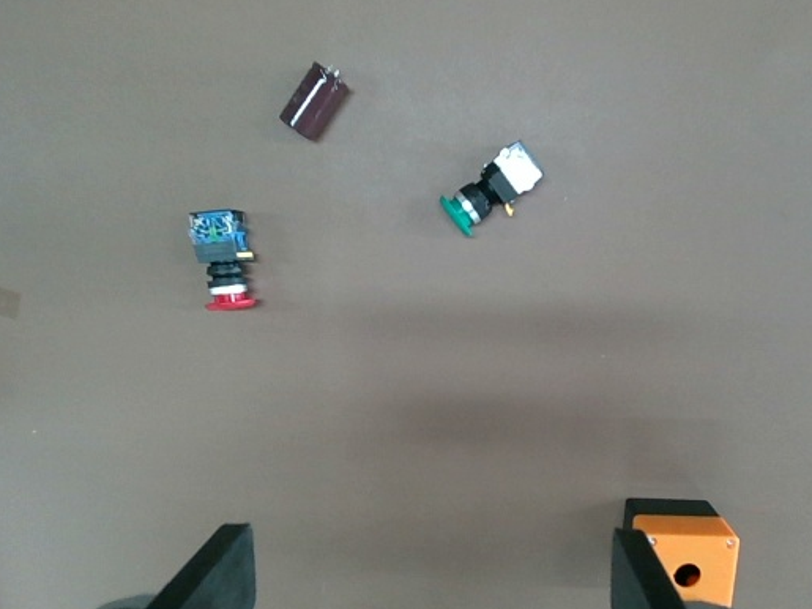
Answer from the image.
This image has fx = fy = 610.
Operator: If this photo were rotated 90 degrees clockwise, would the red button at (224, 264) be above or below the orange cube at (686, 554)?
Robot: above
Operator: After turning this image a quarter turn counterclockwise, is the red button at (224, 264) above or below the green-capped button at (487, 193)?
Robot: below
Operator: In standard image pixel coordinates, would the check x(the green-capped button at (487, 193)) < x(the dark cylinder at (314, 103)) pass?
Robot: no
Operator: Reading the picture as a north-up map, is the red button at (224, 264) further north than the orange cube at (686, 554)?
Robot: yes
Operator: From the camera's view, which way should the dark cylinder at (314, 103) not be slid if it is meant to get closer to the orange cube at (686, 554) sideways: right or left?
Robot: left
